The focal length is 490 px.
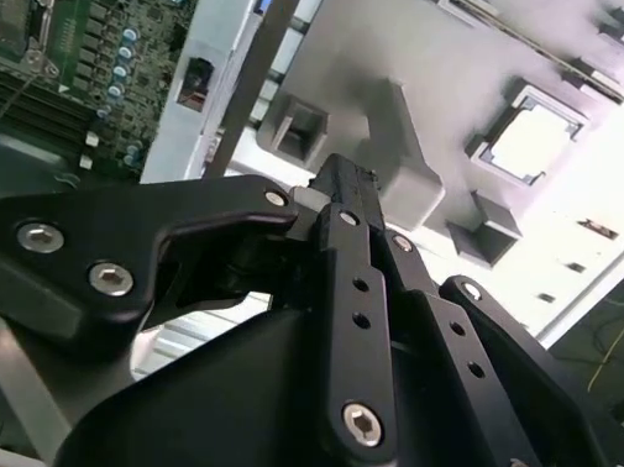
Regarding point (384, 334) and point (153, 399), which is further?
point (384, 334)

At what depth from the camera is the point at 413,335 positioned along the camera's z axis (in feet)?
0.32

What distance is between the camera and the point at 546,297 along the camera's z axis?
45.2 centimetres

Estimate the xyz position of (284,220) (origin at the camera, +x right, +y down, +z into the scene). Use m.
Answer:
(-0.006, -0.003, 0.108)

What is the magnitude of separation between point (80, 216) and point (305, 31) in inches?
11.00

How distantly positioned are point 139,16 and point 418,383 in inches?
11.90

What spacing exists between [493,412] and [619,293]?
5.470 feet

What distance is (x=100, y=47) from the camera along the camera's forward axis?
315mm

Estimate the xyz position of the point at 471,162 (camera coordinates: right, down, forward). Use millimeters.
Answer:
(121, -54, 367)

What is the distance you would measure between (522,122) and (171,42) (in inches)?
9.58

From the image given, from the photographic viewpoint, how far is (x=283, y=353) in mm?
80

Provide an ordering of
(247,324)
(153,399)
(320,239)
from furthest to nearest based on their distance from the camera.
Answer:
(320,239)
(247,324)
(153,399)

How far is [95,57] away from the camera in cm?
31.5

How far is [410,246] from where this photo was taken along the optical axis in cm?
12.8

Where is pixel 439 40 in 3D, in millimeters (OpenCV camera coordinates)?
(85, -128, 318)

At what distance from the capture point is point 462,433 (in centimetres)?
7.3

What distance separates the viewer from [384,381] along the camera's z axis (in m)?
0.07

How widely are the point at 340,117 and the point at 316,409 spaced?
0.31 m

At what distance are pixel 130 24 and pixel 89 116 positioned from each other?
7.6 cm

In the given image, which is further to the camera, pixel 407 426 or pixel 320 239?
pixel 320 239

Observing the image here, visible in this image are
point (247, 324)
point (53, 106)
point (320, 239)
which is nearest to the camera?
point (247, 324)

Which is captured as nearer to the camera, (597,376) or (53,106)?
(53,106)

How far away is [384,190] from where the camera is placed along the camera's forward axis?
0.23 metres
